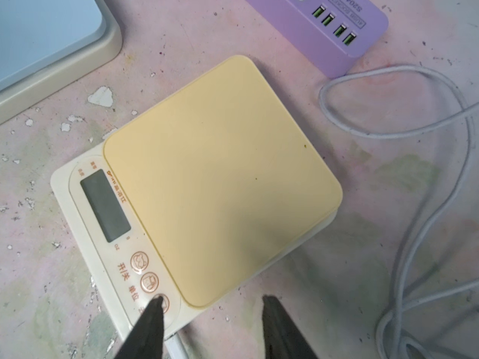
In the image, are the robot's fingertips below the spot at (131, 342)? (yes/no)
no
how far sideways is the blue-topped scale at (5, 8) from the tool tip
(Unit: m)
0.158 to the left
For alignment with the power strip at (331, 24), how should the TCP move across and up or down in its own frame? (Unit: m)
0.095 to the right and 0.089 up
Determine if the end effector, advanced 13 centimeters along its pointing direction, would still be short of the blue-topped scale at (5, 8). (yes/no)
yes
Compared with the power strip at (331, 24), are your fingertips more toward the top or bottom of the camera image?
bottom
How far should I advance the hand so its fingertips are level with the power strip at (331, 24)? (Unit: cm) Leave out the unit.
16.1
